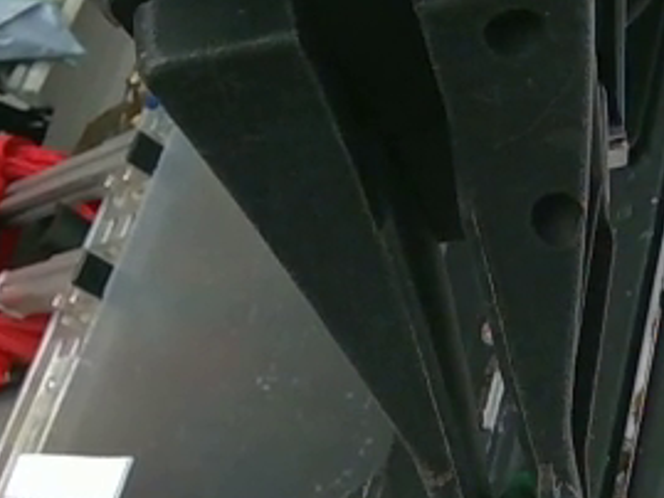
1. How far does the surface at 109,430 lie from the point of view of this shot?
68.3 centimetres
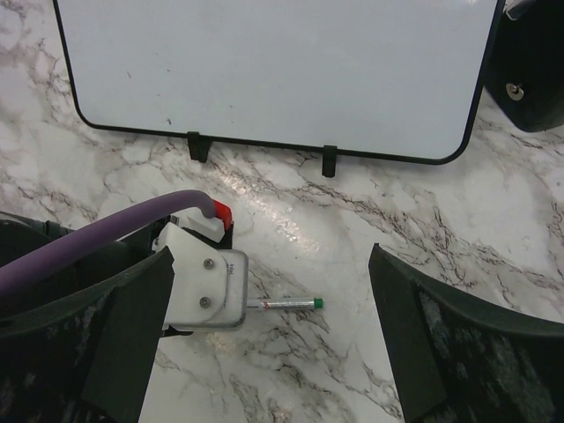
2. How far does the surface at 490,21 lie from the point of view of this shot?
26.1 centimetres
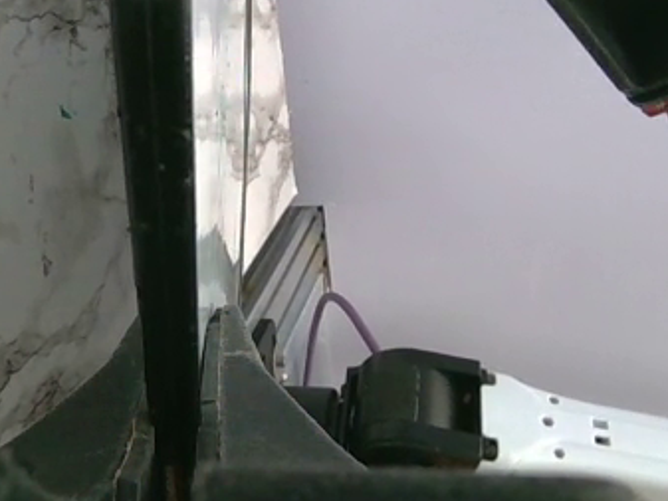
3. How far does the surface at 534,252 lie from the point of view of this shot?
74.2 centimetres
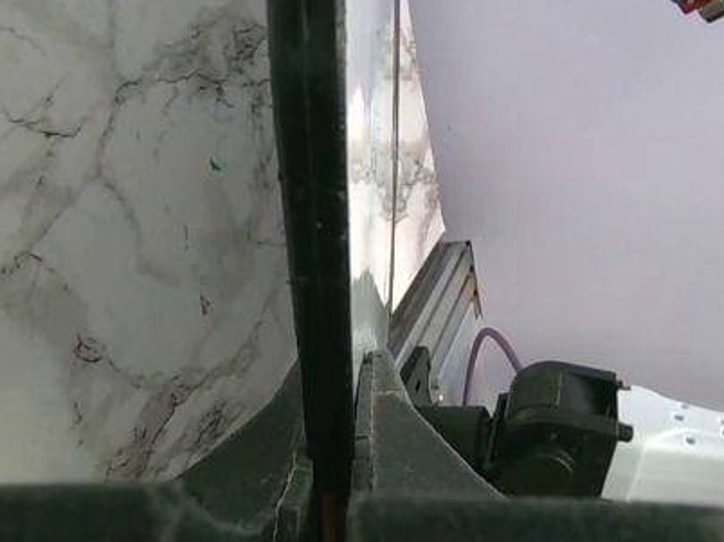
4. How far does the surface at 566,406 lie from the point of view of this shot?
42.7 centimetres
